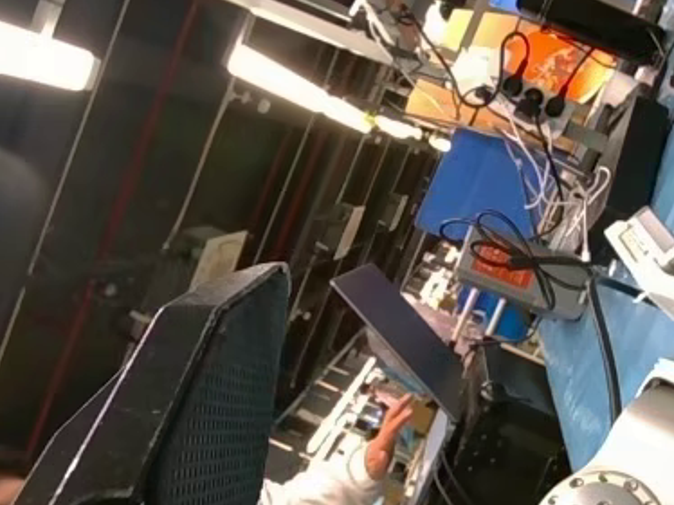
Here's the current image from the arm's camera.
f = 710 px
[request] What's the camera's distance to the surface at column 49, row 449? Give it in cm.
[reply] The surface at column 49, row 449 sits about 7.0 centimeters away.
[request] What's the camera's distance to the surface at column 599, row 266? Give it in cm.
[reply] The surface at column 599, row 266 sits about 73.5 centimeters away.
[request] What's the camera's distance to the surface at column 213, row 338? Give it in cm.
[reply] The surface at column 213, row 338 sits about 7.6 centimeters away.
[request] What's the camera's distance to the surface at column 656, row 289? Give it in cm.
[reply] The surface at column 656, row 289 sits about 31.4 centimeters away.
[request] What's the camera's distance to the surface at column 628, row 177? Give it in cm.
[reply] The surface at column 628, row 177 sits about 73.5 centimeters away.
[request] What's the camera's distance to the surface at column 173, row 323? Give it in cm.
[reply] The surface at column 173, row 323 sits about 7.9 centimeters away.
